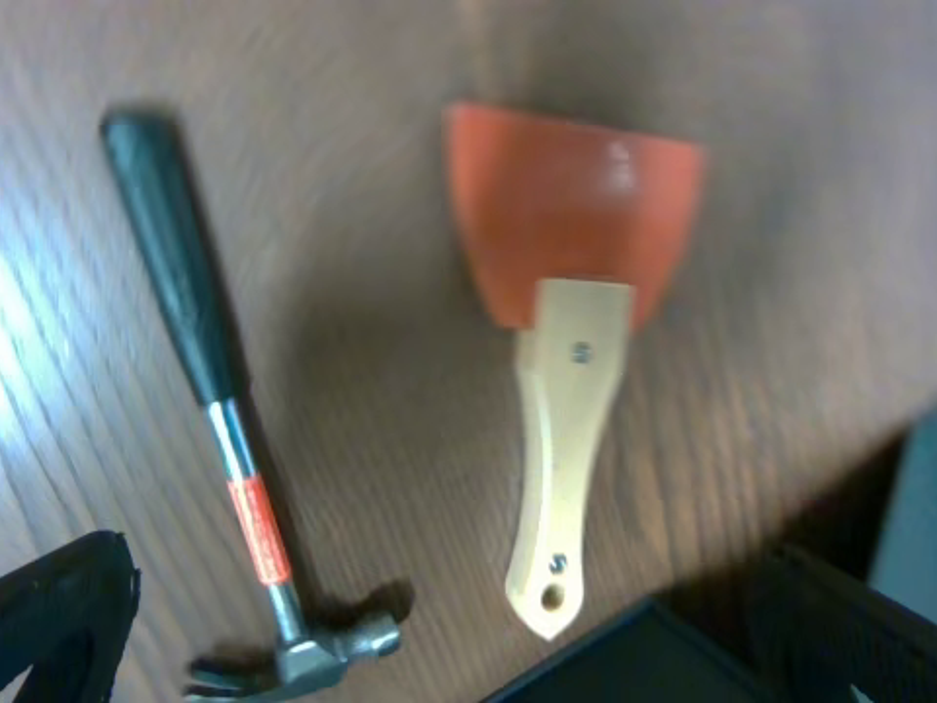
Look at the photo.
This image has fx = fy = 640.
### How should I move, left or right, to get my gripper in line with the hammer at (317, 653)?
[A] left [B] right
[A] left

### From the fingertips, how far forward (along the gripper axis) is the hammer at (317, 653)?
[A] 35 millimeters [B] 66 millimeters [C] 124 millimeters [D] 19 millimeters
[B] 66 millimeters

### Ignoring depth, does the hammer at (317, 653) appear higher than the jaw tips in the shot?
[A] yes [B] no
[B] no

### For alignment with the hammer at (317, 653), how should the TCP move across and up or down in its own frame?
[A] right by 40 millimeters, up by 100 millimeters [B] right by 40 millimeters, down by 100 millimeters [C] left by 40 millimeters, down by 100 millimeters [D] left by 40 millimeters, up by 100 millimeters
[C] left by 40 millimeters, down by 100 millimeters

